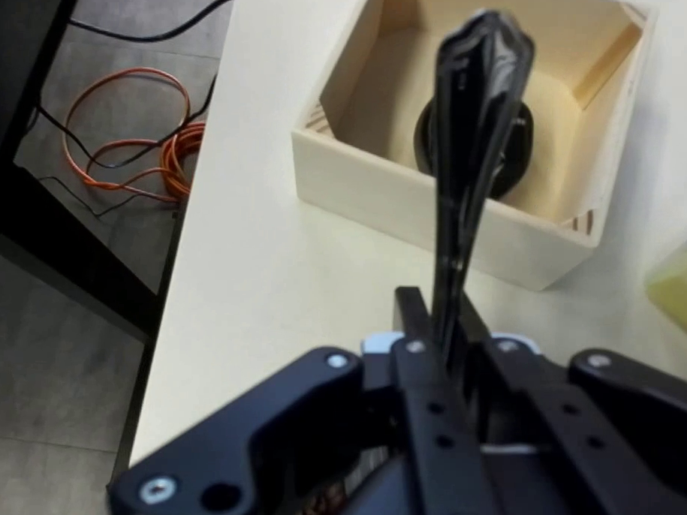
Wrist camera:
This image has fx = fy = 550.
If you stretched a string from the glossy black spoon near (477, 134) straight to the grey floor near (15, 380), how long would it be in millimeters?
Answer:
1202 mm.
what is distance of the grey floor near (15, 380) to the camera
Report lengths in millimeters.
Answer:
1079 mm.
Estimate the distance between the camera and the glossy black spoon near (477, 134). Report lengths in millimeters.
Answer:
133 mm.
